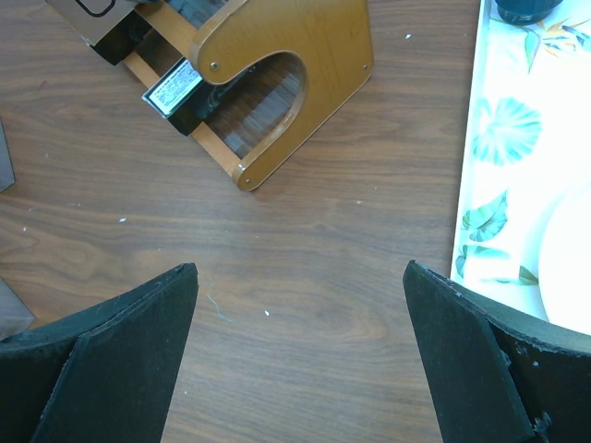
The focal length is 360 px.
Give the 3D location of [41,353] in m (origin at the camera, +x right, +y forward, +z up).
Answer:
(-0.046, 0.063, -0.022)

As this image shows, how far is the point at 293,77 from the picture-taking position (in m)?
0.412

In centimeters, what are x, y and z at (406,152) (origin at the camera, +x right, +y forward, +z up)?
(10.2, 35.7, 7.3)

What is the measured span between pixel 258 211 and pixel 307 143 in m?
0.090

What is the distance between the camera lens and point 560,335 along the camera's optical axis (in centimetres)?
7.3

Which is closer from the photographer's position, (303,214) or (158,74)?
(303,214)

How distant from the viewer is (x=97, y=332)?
0.080 meters

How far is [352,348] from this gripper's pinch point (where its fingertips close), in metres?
0.199

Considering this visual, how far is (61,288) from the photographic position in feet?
1.387

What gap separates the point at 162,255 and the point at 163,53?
0.885ft

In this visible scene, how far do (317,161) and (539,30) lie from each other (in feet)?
0.815

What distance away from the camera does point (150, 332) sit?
107 mm

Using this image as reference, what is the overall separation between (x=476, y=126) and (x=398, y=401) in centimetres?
25.6

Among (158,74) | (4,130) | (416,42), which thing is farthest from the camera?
(4,130)

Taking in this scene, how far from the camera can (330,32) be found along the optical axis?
29.7 cm

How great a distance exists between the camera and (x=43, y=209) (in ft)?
1.520

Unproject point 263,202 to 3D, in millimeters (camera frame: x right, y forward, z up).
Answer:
(-41, 383, 26)

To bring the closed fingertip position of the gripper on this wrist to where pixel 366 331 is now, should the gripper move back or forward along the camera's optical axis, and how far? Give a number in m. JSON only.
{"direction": "forward", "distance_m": 0.173}

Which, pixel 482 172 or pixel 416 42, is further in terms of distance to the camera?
pixel 416 42

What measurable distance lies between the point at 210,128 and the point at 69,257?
23.2 cm

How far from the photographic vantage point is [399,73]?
1.251 feet

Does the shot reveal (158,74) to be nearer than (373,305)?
No

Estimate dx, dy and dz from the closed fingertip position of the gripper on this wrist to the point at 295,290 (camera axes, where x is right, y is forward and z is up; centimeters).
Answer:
(-0.6, 20.0, -4.3)

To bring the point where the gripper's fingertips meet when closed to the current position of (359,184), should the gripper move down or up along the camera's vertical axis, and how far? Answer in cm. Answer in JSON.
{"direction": "up", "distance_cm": 6.1}

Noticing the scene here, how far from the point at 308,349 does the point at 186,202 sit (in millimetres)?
210

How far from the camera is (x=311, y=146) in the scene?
38.6 centimetres

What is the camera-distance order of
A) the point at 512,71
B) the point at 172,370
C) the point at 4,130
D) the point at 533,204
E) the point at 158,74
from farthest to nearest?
the point at 4,130
the point at 158,74
the point at 512,71
the point at 533,204
the point at 172,370
